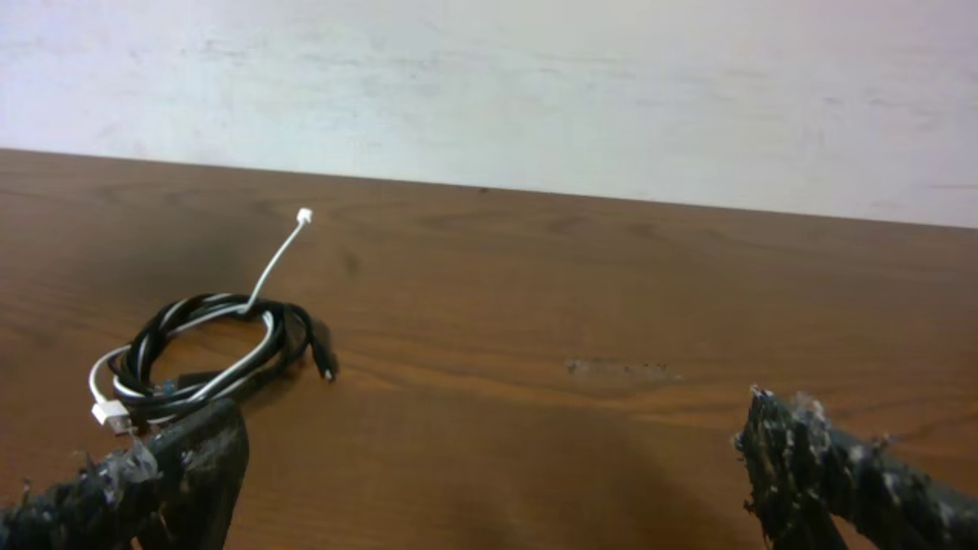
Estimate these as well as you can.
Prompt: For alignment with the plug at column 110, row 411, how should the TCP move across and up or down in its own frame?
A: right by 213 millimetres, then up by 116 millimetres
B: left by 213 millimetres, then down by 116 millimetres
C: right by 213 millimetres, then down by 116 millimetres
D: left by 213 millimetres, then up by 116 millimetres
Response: B

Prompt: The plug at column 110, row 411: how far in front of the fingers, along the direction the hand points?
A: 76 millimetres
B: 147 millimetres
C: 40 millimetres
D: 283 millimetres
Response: B

